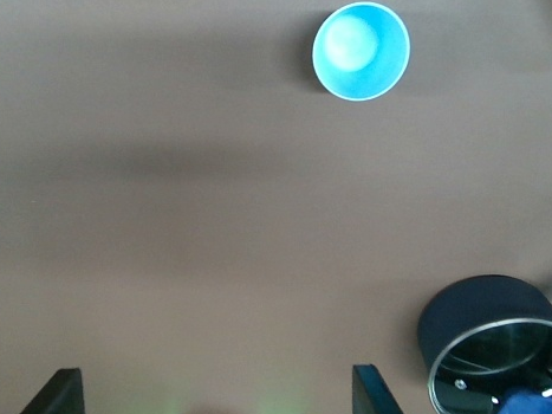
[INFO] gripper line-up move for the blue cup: right 0.120m and up 0.179m
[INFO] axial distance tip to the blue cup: 0.296m
